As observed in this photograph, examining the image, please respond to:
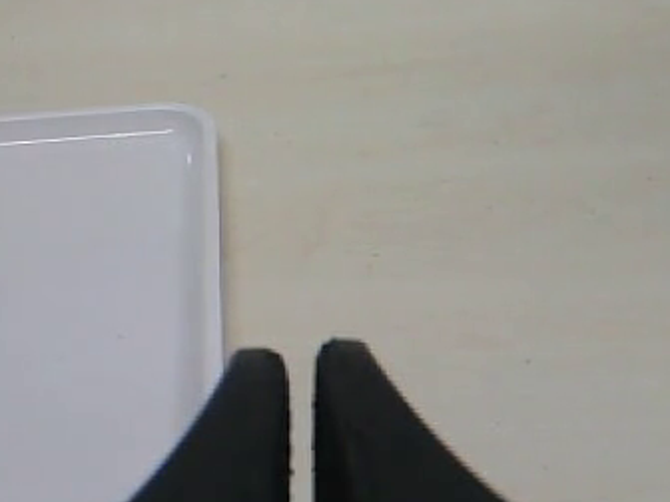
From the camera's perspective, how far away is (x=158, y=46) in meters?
0.609

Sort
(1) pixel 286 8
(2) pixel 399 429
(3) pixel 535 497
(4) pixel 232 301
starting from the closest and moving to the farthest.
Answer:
(2) pixel 399 429, (3) pixel 535 497, (4) pixel 232 301, (1) pixel 286 8

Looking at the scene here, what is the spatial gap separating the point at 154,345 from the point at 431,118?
0.714 ft

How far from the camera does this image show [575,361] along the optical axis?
391 millimetres

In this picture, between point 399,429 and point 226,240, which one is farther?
point 226,240

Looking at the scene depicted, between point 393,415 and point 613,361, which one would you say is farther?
point 613,361

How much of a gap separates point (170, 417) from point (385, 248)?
0.132m

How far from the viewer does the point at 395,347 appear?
0.396 meters

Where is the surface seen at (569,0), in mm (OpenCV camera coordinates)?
(154, -165, 653)

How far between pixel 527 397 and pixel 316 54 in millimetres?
292

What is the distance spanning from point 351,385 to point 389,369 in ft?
0.936

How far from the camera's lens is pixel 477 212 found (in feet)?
1.534

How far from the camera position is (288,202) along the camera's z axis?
0.474 metres

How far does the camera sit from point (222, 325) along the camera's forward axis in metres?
0.394

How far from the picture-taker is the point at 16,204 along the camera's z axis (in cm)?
47.2

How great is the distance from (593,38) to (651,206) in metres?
0.176

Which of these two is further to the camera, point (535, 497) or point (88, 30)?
point (88, 30)

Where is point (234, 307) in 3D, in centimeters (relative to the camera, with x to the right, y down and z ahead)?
(-4.2, 2.4, 41.4)

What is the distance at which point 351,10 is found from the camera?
2.123 ft

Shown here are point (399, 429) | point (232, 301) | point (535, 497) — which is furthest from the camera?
point (232, 301)

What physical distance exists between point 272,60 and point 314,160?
11.6cm

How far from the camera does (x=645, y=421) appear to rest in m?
0.368

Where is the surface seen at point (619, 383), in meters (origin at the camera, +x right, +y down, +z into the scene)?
(0.105, 0.049, 0.382)
